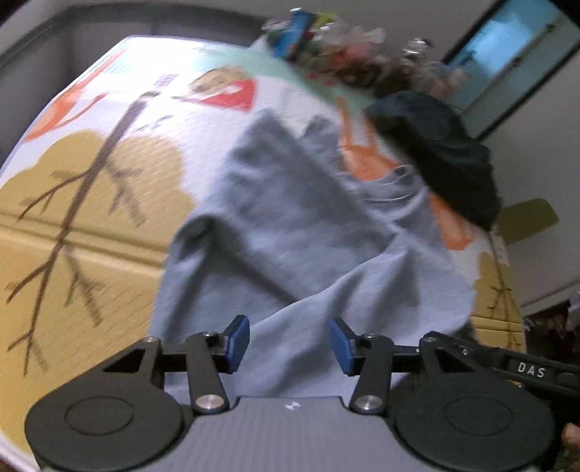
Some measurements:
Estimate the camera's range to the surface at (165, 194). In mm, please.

Estimated at 294 millimetres.

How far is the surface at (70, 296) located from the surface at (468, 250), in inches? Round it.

27 inches

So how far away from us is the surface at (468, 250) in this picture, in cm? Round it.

51 centimetres or so.

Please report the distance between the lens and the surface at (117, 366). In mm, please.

71 millimetres or so.

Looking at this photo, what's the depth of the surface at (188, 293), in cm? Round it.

Maybe 25 centimetres.

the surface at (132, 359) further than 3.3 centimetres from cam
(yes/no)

yes

